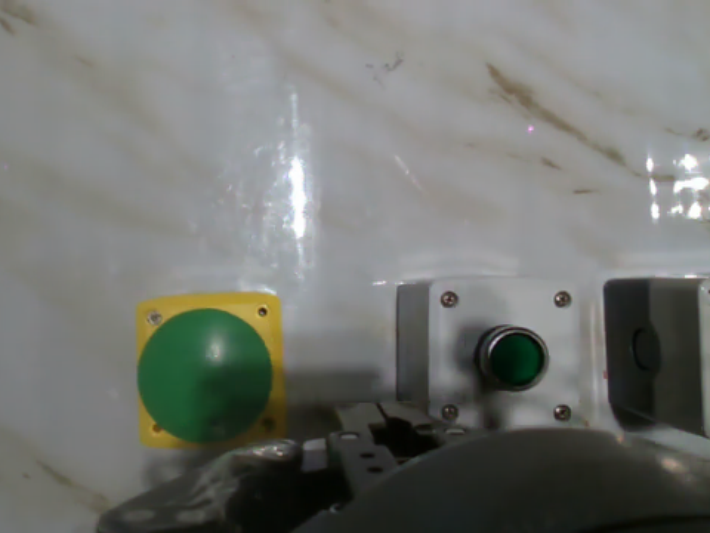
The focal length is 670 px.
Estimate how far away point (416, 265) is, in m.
0.386
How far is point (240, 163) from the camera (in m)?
0.384
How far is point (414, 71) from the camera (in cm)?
38.6
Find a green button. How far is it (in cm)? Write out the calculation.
Pixel: (204, 364)
Endpoints: (138, 376), (271, 376)
Apparent size = 271 − 138 = 133 px
Physical size ≈ 5.9 cm
Distance from the camera = focal length × physical size / apparent size = 670 × 5.9 / 133 = 29.7 cm
